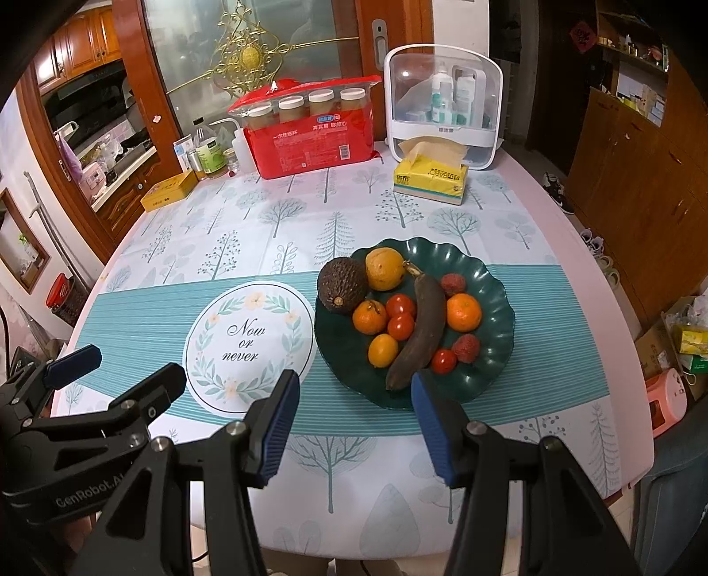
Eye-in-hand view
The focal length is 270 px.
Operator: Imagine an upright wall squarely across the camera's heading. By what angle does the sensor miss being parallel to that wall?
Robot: 51 degrees.
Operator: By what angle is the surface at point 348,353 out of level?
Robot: 23 degrees.
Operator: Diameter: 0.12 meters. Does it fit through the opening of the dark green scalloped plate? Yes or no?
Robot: Yes.
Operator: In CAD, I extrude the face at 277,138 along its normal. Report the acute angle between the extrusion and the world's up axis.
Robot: 84 degrees.
